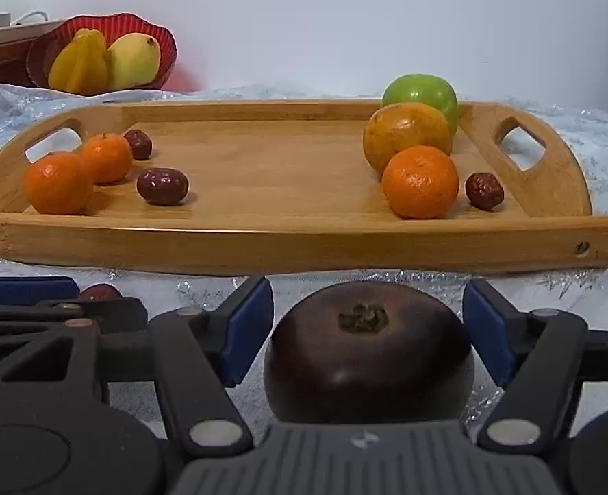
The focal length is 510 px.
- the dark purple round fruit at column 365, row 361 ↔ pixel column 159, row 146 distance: 32.4 cm.
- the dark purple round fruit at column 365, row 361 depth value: 11.2 cm.
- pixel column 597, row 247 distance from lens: 21.3 cm.
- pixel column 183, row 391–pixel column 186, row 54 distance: 78.4 cm.
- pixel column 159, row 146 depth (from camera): 39.0 cm.
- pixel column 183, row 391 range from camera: 7.4 cm.
